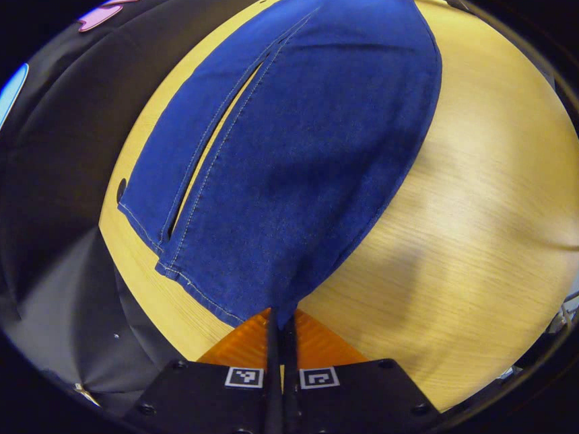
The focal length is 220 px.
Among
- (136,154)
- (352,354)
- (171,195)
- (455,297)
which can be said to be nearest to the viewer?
(352,354)

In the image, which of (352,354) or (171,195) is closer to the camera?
(352,354)

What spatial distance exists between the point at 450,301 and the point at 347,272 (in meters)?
0.08

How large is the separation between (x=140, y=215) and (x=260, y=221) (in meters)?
0.23

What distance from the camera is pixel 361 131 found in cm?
15.2

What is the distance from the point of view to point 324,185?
16.2 cm

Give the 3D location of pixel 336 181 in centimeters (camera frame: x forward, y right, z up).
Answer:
(15.8, 3.6, 3.1)

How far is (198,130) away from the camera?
0.808ft

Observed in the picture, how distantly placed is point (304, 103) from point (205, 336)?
30.6 centimetres

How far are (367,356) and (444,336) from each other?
63 millimetres

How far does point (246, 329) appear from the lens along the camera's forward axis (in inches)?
4.27

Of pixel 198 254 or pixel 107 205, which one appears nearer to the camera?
pixel 198 254

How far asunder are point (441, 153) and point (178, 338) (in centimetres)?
38.0

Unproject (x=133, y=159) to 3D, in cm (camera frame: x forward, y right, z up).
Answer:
(35.0, -32.3, 13.8)

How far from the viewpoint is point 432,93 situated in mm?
123

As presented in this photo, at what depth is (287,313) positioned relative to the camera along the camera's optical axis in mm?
133

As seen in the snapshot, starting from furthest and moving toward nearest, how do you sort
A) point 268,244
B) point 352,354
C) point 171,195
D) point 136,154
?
point 136,154 > point 171,195 > point 268,244 > point 352,354

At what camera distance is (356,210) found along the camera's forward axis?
0.487 feet

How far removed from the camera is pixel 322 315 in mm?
150

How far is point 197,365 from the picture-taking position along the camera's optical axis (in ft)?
0.21

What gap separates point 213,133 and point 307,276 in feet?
0.69

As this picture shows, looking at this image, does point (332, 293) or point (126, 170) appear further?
point (126, 170)

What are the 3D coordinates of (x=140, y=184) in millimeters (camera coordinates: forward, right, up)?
(299, -250, 63)
